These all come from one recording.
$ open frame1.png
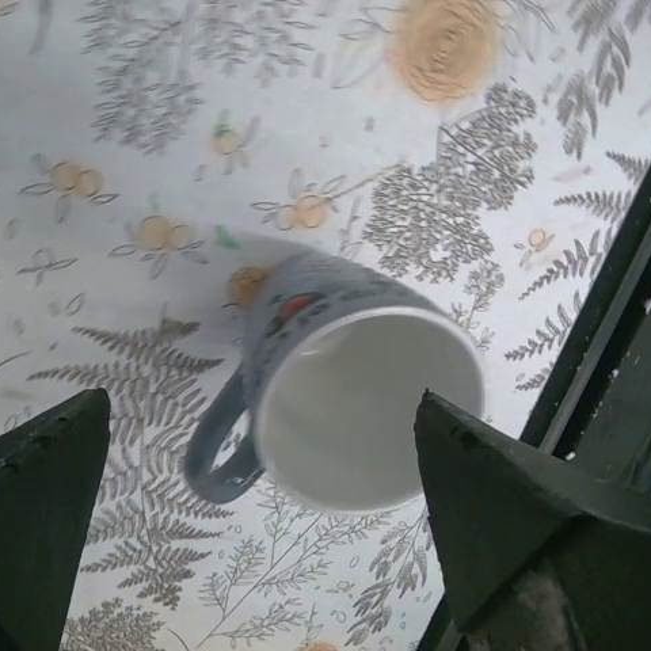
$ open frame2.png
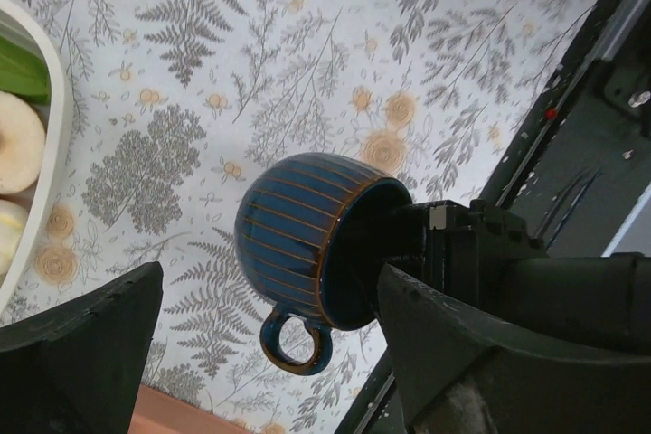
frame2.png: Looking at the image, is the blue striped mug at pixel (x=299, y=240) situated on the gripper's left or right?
Right
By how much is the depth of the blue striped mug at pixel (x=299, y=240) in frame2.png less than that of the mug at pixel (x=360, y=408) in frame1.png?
41 mm
